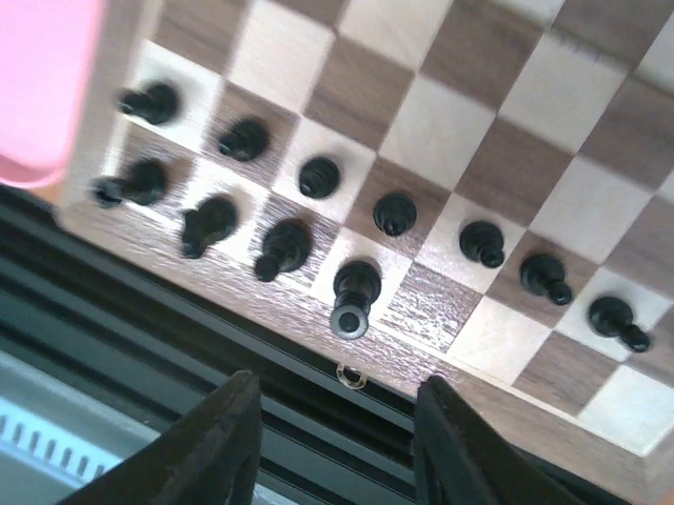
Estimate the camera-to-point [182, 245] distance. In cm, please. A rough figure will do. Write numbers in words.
Fourteen centimetres
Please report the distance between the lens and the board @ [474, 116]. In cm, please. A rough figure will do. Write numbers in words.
Fourteen centimetres
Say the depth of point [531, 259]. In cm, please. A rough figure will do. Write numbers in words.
Fifteen centimetres
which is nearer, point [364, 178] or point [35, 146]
Point [364, 178]
